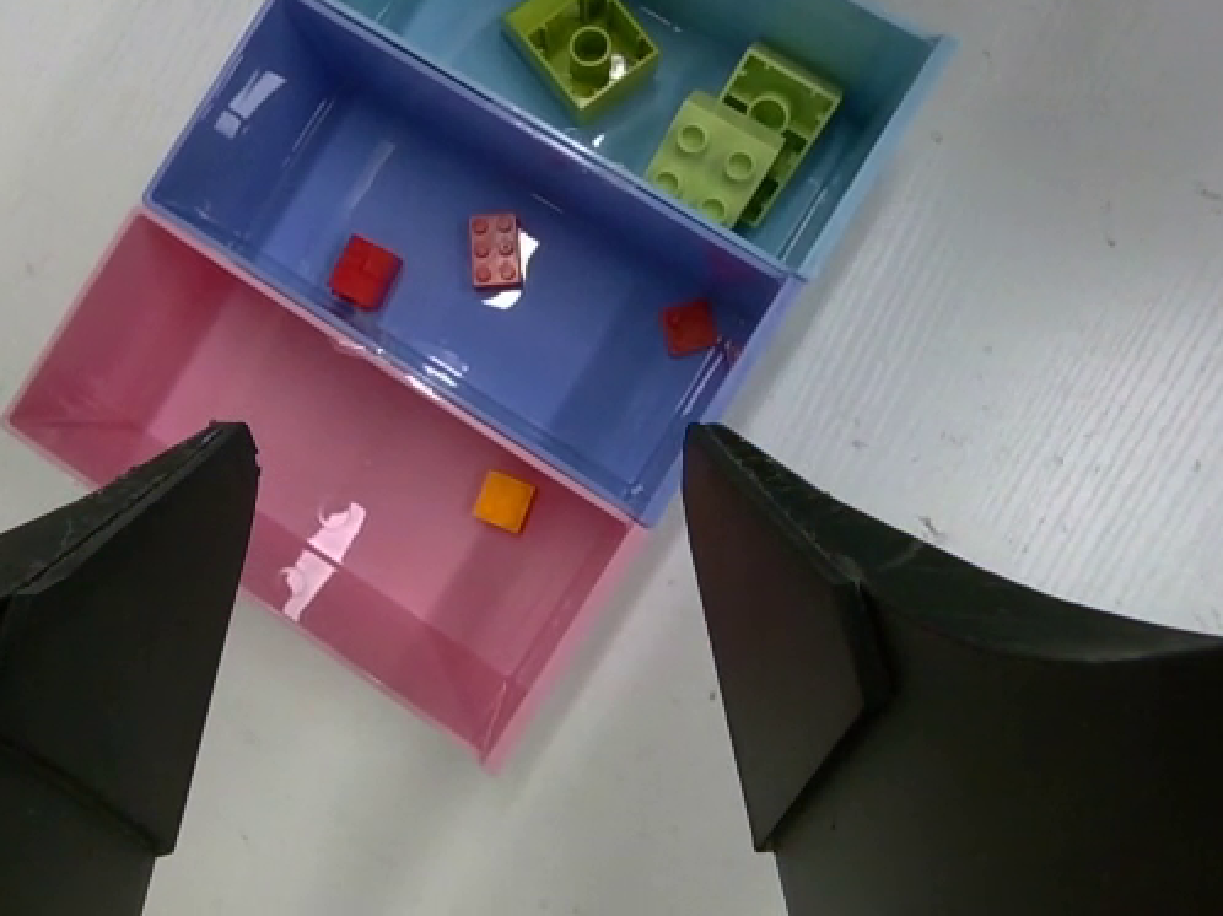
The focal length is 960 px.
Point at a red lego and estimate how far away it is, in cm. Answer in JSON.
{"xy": [362, 276], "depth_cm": 31.3}
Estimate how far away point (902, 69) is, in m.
0.262
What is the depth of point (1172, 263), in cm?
30.3
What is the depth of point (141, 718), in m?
0.105
